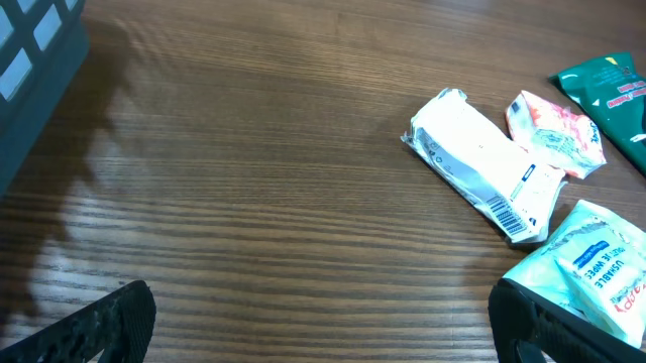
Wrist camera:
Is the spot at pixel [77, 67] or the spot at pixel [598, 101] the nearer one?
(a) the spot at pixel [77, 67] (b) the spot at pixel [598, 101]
a
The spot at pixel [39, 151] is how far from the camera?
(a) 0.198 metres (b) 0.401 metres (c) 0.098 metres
a
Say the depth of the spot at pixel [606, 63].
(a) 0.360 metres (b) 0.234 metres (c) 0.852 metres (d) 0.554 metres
a
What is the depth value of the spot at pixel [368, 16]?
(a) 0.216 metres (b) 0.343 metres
b
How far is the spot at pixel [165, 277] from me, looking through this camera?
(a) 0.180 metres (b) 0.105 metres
a
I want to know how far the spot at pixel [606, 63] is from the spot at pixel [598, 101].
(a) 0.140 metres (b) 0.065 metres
b
